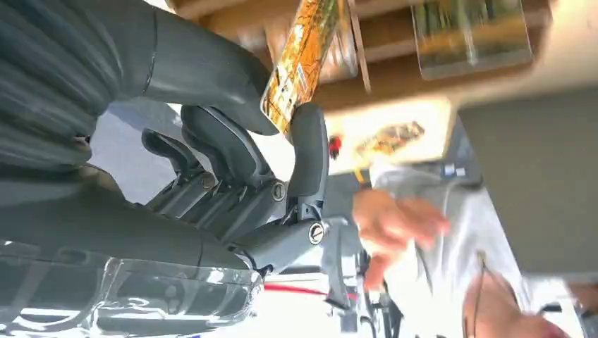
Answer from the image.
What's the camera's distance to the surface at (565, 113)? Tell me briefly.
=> 37.4 cm or so.
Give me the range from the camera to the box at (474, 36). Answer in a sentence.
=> It's roughly 16.4 cm from the lens.
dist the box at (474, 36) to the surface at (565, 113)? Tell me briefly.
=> Around 31.5 cm, point to point.
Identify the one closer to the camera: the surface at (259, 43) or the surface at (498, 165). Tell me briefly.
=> Going with the surface at (259, 43).
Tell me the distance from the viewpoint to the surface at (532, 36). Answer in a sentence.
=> It's about 17.2 cm away.
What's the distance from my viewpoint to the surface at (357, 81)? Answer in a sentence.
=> It's roughly 20.7 cm from the lens.
